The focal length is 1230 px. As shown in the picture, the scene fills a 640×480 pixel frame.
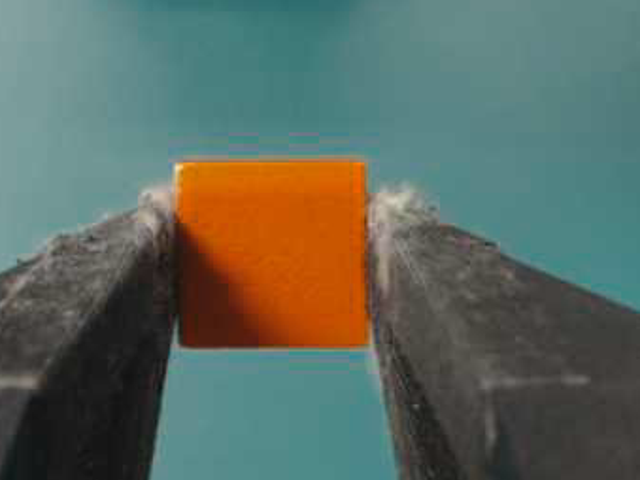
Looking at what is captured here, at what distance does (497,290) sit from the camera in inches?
4.46

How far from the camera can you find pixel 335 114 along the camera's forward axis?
1.179 ft

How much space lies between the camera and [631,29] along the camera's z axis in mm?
374

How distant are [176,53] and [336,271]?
0.721 ft

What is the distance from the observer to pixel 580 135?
36.1 cm

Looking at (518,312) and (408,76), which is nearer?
(518,312)

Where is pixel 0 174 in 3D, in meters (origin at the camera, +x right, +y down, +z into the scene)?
(-0.091, -0.019, 0.347)

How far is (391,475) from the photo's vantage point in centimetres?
32.1

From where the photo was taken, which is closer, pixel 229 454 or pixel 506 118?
pixel 229 454

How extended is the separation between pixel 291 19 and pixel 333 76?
0.89 inches

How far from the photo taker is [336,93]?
0.361 metres

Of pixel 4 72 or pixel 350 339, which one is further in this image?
pixel 4 72

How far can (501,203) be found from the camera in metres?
0.352

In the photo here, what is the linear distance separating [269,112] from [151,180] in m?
0.040

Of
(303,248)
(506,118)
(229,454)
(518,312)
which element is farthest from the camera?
(506,118)

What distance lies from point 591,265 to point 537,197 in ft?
0.081

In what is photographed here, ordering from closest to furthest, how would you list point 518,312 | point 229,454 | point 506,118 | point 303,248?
point 518,312
point 303,248
point 229,454
point 506,118

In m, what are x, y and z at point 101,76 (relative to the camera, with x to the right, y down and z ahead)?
(-0.065, -0.048, 0.359)

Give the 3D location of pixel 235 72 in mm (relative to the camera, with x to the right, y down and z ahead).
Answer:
(-25, -50, 362)

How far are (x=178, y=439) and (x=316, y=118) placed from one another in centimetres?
10.1

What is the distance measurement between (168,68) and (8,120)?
0.049 m

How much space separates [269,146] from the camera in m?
0.354

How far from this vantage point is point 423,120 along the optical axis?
0.360 m
